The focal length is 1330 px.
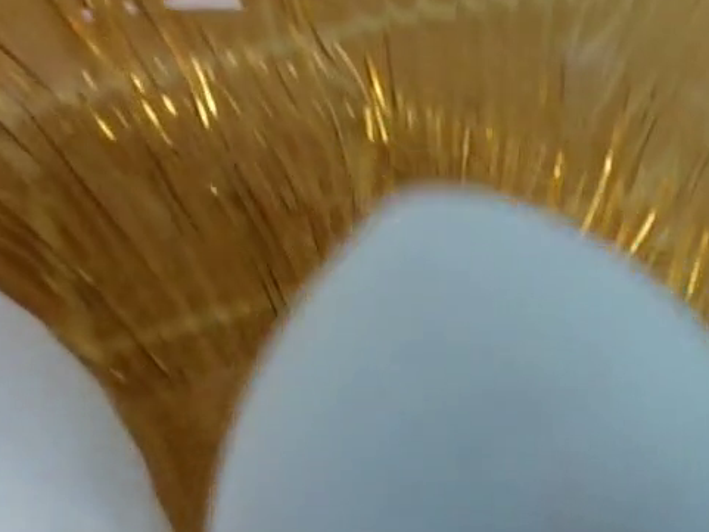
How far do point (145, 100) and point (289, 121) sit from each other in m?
0.021

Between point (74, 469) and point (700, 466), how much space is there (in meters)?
0.084

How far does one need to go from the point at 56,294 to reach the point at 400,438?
92mm

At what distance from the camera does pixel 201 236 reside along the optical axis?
0.208 m

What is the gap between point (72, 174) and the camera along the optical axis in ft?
0.662

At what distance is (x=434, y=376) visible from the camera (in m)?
0.129

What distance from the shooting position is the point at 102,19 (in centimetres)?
19.8

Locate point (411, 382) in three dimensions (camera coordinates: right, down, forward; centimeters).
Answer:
(0.5, 1.1, 12.9)

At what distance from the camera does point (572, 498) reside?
0.402 feet

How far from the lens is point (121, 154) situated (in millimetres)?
203

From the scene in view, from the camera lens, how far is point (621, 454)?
12.3cm

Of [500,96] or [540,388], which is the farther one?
[500,96]

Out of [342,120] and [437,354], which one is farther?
[342,120]

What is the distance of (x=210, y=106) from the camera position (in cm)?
20.3

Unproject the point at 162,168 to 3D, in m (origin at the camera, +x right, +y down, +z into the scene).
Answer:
(-0.028, -0.014, 0.204)

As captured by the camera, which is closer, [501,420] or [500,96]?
[501,420]

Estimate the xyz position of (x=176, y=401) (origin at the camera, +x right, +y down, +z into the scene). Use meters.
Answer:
(-0.027, 0.021, 0.209)

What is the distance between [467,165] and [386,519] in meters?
0.098

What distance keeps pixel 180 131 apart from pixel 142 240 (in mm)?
17

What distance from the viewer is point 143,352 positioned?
0.207 meters

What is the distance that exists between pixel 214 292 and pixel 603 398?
0.095 m
